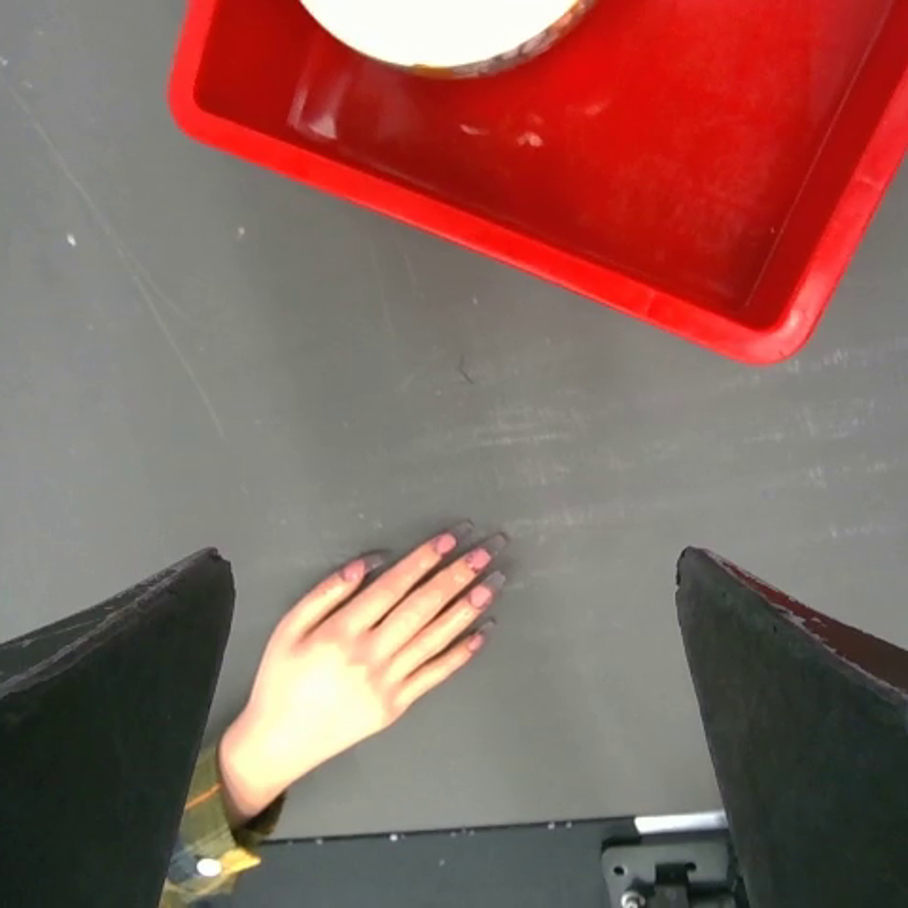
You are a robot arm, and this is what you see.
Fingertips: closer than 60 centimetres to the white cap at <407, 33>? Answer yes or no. yes
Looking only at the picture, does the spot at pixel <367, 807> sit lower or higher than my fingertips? lower
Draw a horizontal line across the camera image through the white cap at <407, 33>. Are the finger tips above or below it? below
